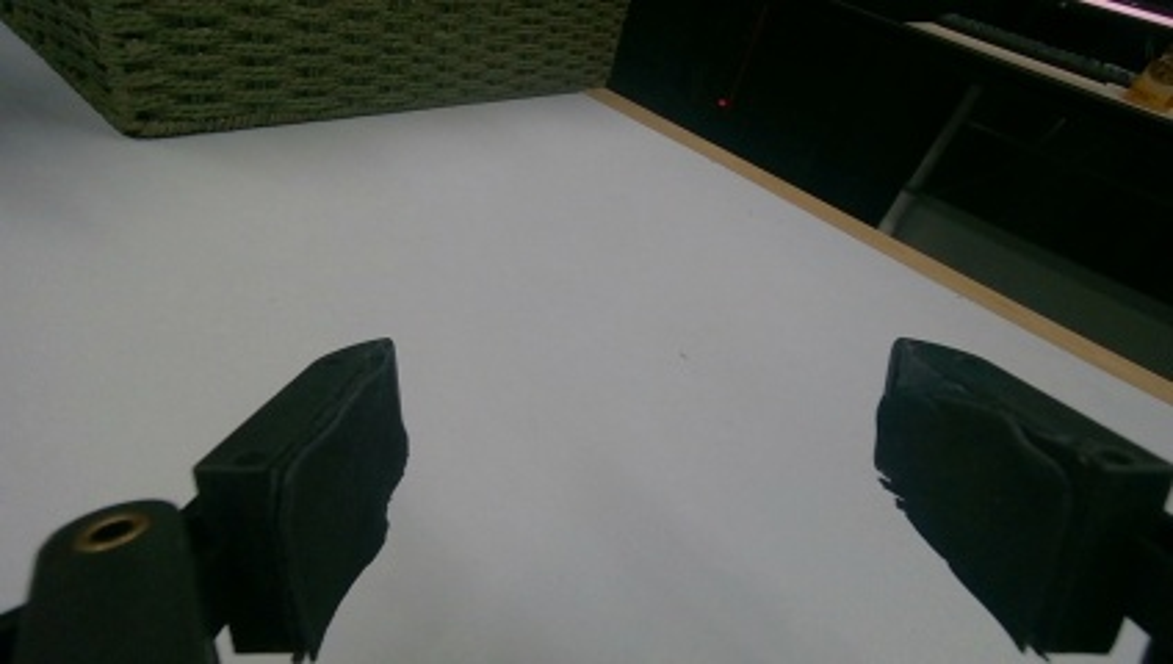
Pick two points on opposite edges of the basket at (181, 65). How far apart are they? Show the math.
Physical size ≈ 37.6 cm
Edges: (53, 67), (610, 67)
Size in the image = 610 − 53 = 557 px
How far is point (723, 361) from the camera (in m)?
0.270
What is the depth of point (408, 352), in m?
0.223
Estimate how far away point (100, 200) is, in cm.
24.5
